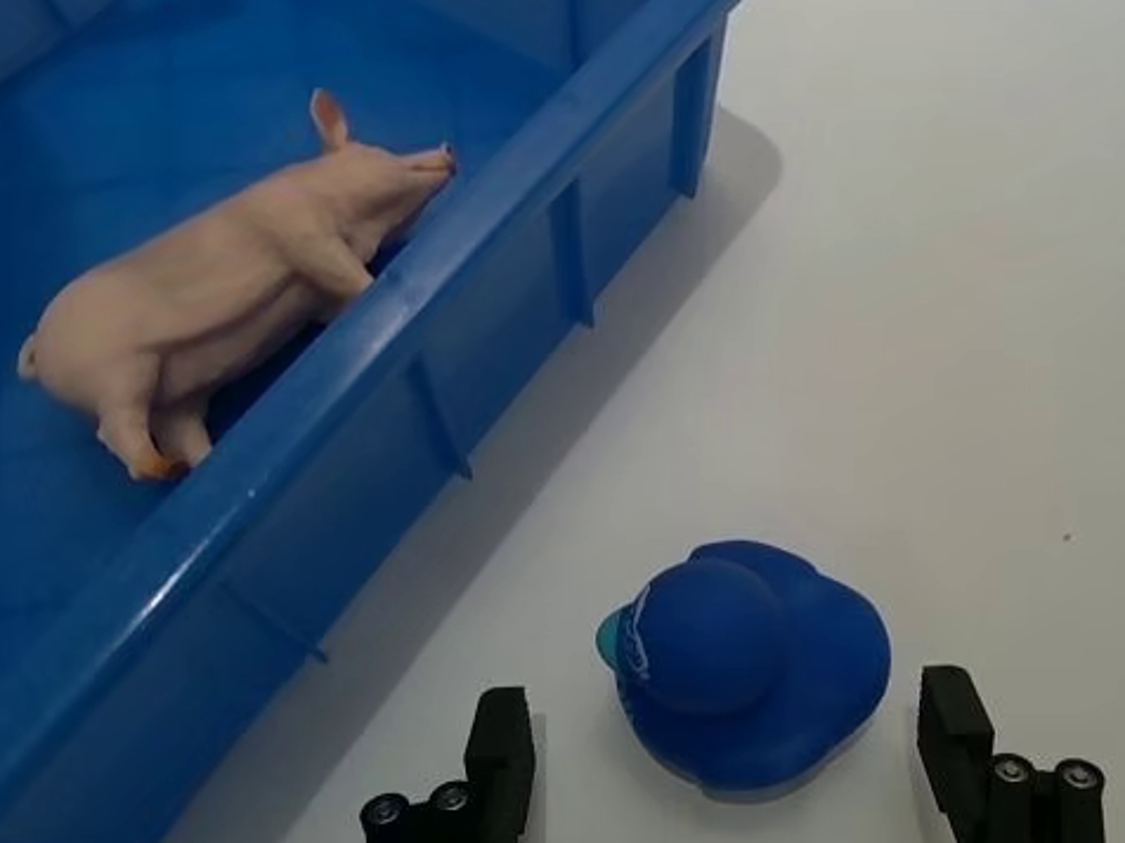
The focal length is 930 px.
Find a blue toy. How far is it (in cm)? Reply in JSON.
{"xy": [752, 664], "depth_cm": 15.5}
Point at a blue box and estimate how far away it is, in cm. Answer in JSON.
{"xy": [138, 46], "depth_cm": 24.0}
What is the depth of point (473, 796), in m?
0.148
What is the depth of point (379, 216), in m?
0.201
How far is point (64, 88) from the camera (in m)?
0.232
